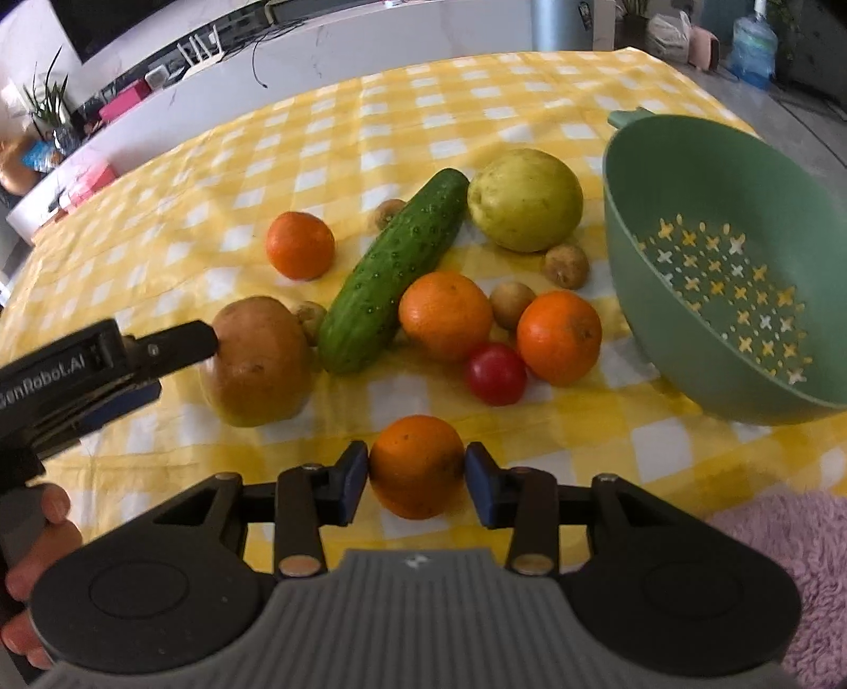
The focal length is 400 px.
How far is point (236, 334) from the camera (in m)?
0.17
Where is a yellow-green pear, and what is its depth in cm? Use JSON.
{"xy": [524, 207], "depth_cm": 19.5}
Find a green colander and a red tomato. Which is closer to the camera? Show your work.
Green colander: at (726, 265), depth ~ 20.7 cm
Red tomato: at (495, 374), depth ~ 17.9 cm
Depths: 17.9 < 20.7
Answer: red tomato
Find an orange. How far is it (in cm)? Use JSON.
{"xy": [417, 467], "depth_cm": 12.3}
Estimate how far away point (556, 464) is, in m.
0.17
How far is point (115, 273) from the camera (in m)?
0.32
